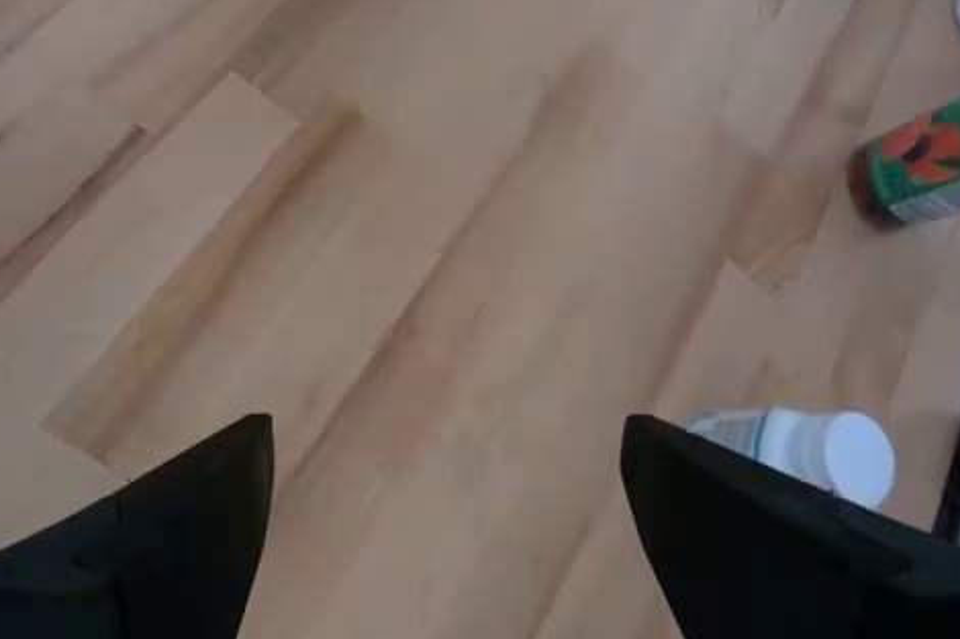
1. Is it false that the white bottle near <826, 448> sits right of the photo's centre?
No
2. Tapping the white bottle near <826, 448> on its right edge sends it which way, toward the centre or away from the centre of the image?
Toward the centre
